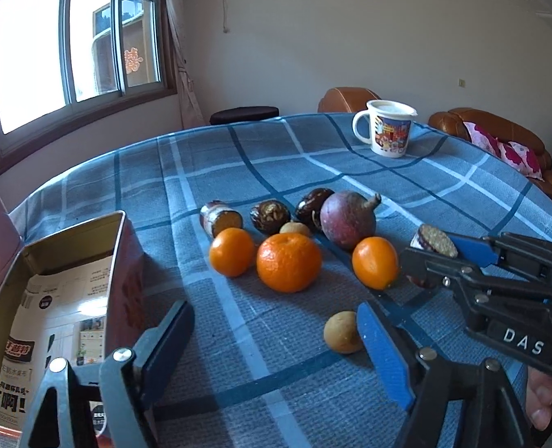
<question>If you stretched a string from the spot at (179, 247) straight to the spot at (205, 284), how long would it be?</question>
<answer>6.3 centimeters</answer>
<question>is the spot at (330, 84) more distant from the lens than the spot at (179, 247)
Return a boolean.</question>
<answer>true</answer>
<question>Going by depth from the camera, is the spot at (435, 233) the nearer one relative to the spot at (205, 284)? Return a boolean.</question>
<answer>true</answer>
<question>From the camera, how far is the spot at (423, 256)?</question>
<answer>12.6 centimeters</answer>
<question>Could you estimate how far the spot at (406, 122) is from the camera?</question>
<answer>38.2 centimeters</answer>
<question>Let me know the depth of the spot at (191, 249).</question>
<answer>22.4 centimeters</answer>
